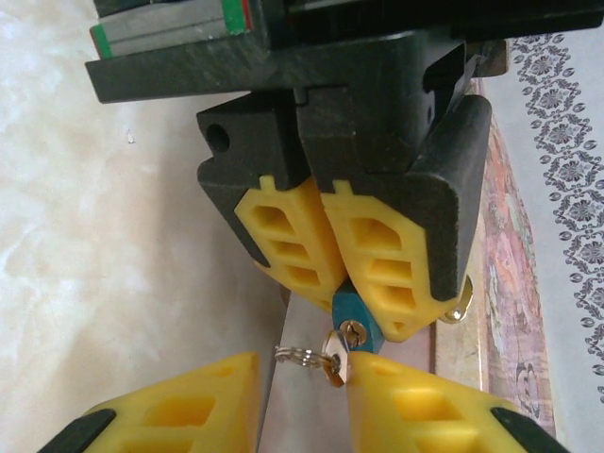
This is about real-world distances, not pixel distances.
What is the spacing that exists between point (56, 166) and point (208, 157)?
0.074m

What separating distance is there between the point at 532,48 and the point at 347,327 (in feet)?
2.226

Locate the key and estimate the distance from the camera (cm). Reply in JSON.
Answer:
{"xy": [335, 366], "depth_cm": 10.2}

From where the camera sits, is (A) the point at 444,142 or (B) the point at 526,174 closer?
(A) the point at 444,142

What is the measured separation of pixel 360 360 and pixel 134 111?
165 mm

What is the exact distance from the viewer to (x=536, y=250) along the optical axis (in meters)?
0.546

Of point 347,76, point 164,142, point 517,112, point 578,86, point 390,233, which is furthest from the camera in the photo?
point 517,112

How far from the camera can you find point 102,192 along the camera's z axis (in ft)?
0.540

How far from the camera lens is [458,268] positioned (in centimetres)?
7.5

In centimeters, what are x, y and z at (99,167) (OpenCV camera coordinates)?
(-9.1, -2.8, 16.6)

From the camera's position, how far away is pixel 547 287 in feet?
1.734

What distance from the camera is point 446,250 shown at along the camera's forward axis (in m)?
0.071

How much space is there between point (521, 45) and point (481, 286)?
0.643m

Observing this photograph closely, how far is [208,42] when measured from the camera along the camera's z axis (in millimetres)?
62

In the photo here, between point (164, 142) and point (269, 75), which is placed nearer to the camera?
point (269, 75)

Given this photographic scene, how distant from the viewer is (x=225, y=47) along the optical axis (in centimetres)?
6.1

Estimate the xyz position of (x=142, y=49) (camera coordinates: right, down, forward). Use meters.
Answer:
(-0.031, -0.035, 0.071)

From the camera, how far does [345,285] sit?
10.1cm
